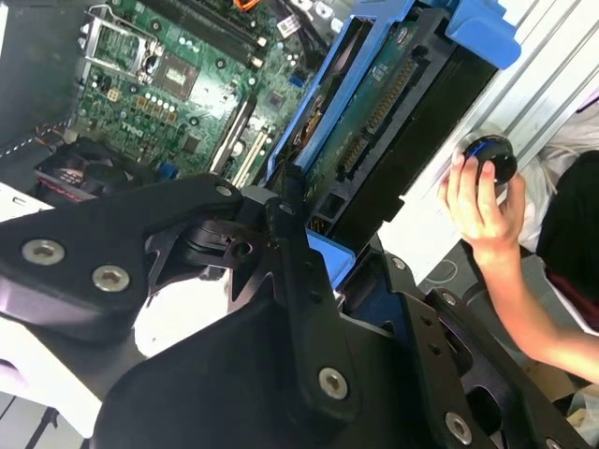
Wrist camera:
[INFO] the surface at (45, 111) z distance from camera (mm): 378
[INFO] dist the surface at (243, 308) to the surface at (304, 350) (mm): 20
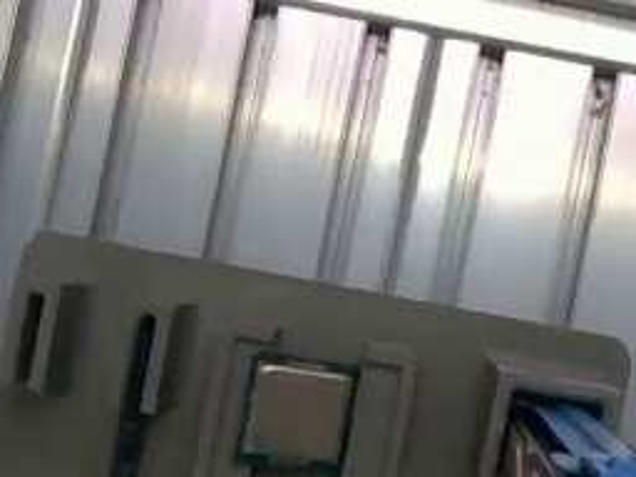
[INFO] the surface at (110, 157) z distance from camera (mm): 352
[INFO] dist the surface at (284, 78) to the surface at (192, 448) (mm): 129
